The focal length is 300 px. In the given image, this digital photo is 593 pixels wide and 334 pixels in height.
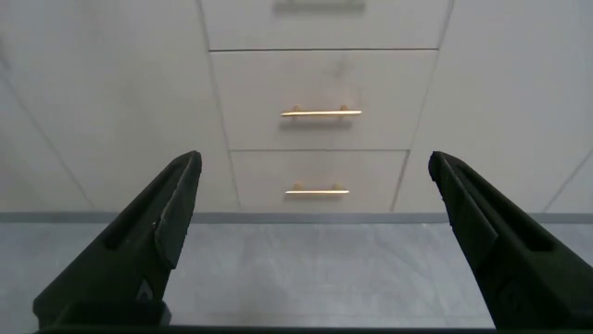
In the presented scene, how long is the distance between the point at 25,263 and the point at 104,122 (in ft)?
1.633

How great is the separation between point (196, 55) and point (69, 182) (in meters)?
0.516

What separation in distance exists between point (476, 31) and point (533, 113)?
24.2 centimetres

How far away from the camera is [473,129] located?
0.640m

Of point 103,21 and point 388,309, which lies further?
point 388,309

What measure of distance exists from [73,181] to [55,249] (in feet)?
0.721

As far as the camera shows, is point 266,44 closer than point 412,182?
Yes

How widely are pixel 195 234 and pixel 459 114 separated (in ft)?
2.342

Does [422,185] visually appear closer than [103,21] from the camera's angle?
No

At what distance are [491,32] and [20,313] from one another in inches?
45.17

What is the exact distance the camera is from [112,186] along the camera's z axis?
30.38 inches

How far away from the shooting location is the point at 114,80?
564 millimetres

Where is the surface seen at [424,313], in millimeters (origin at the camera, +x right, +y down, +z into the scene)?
(307, 348, 715)

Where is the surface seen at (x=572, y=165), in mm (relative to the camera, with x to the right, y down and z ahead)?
(657, -1, 716)

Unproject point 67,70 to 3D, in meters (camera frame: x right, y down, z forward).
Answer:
(-0.416, -0.175, 0.552)

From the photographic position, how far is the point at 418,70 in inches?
21.63

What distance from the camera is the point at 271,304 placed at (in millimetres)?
728

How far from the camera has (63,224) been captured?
87.7cm

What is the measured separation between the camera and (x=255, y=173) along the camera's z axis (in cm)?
73.3

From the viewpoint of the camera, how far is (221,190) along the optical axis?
0.779 m

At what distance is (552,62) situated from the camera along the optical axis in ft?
1.767
